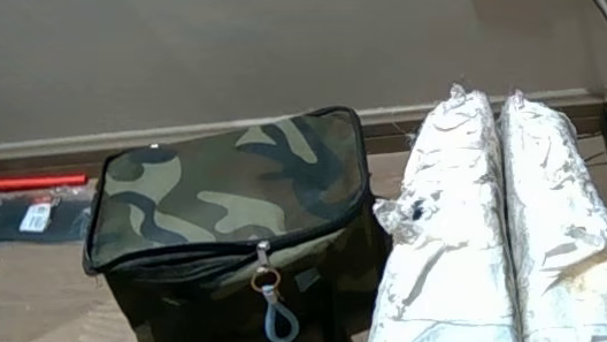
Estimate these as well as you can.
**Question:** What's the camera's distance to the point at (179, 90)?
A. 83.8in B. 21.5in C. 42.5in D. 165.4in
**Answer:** C

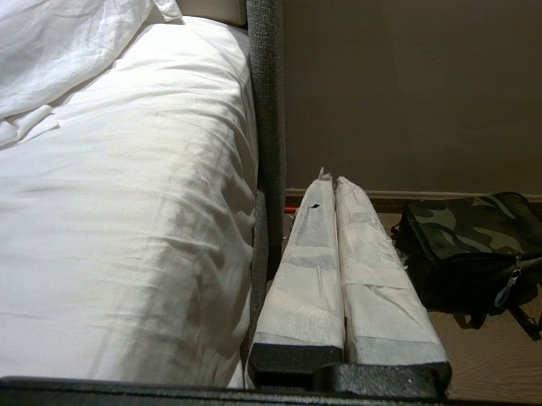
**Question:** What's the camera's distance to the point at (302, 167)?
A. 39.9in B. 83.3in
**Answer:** A

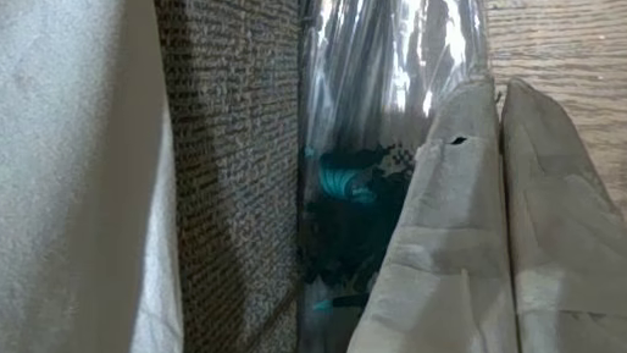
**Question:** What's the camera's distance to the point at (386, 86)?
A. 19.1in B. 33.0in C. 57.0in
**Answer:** A

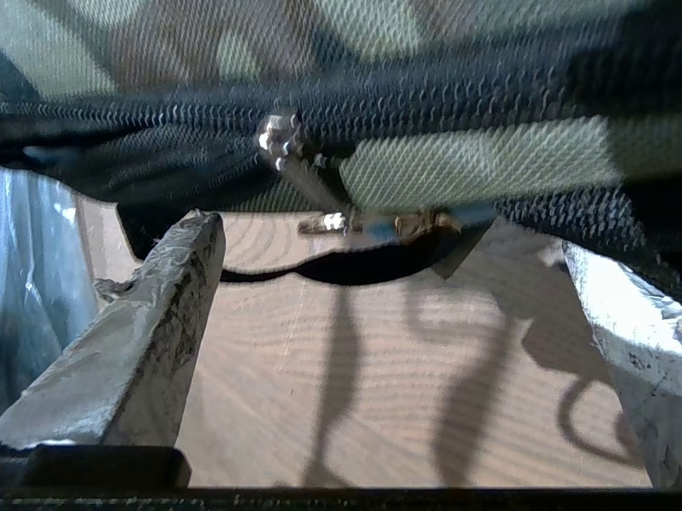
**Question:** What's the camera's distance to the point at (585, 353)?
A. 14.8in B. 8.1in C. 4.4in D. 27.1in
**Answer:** B

